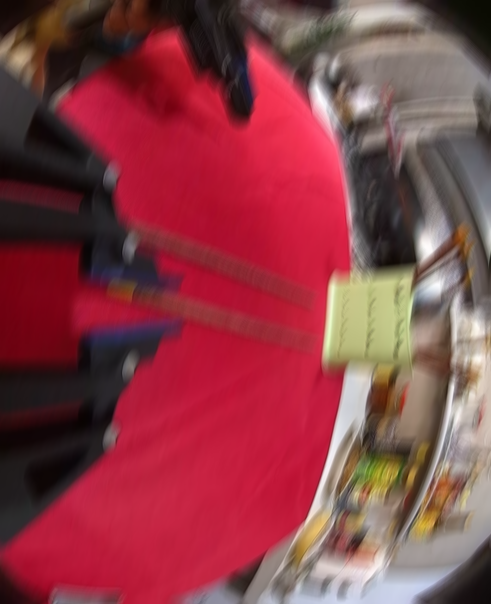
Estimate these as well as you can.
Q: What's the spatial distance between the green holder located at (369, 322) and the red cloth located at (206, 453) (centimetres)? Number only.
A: 25.5
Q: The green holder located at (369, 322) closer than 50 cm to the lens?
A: Yes.
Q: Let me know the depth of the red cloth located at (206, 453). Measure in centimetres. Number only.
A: 15.7
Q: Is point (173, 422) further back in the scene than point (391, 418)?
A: No.
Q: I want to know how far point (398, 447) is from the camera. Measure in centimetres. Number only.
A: 50.3
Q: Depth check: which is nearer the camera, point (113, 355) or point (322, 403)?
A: point (113, 355)
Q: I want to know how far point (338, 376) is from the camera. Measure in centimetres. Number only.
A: 35.8
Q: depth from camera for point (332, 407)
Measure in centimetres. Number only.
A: 34.3
